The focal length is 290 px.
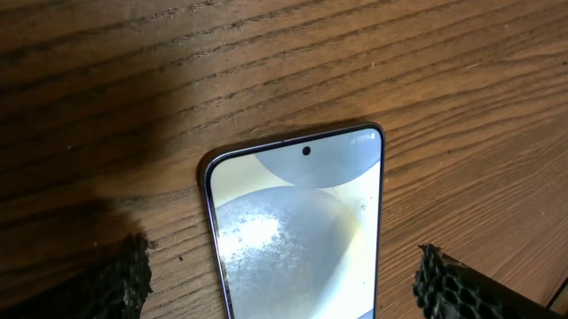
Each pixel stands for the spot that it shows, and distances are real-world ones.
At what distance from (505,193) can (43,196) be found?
25.6 cm

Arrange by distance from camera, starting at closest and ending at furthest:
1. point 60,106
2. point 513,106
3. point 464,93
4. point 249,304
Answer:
point 60,106 < point 249,304 < point 464,93 < point 513,106

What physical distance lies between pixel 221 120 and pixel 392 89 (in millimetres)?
77

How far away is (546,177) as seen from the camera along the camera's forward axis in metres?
0.23

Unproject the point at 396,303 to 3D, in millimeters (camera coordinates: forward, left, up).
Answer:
(177, -69, -89)

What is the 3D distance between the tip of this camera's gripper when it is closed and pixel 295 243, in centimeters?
2.2

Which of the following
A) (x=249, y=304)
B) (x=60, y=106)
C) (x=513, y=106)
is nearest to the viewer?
(x=60, y=106)

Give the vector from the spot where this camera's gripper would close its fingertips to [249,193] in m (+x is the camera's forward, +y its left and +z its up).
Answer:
(0.005, 0.011, 0.022)

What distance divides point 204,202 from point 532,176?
0.795ft

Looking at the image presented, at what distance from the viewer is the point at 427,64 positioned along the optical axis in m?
0.13

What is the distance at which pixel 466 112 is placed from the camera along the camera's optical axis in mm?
155

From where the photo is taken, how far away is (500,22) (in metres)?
0.15

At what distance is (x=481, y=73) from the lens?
0.499 ft

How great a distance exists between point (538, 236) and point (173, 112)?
0.32 metres

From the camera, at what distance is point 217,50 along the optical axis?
89 mm

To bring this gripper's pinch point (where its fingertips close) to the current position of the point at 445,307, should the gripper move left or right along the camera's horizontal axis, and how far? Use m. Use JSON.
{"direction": "right", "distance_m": 0.047}

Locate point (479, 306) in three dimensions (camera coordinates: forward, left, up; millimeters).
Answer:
(68, -46, -35)

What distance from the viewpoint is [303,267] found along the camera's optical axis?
0.401ft

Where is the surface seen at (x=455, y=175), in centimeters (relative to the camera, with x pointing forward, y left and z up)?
(16.8, -10.0, -0.9)

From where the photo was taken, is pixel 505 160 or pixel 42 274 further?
pixel 505 160

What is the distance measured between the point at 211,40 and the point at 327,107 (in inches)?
1.94

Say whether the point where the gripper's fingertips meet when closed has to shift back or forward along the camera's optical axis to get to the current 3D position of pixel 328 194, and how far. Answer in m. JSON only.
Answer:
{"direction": "forward", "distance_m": 0.021}

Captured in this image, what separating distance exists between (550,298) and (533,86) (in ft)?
0.93

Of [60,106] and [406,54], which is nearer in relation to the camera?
[60,106]

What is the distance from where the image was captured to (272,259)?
114 mm

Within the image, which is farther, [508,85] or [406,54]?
[508,85]

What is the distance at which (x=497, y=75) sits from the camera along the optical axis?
0.523 ft
